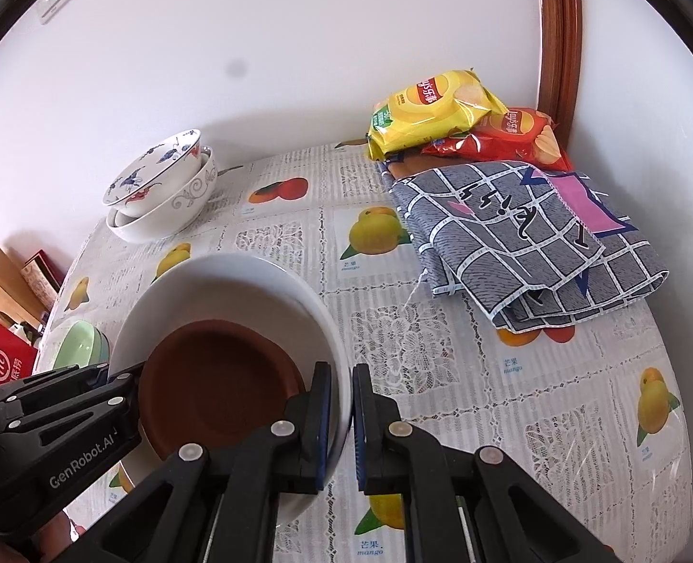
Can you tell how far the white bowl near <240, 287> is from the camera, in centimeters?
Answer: Close to 13.6 centimeters.
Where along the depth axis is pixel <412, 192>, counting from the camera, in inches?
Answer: Its depth is about 10.4 inches.
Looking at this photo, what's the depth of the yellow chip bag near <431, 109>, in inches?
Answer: It's 12.1 inches away.
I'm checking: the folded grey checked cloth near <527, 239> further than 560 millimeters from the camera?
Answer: No.
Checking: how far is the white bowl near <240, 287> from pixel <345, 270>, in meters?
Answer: I get 0.155 meters.
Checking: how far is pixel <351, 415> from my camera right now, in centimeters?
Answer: I'd estimate 8.8 centimeters.
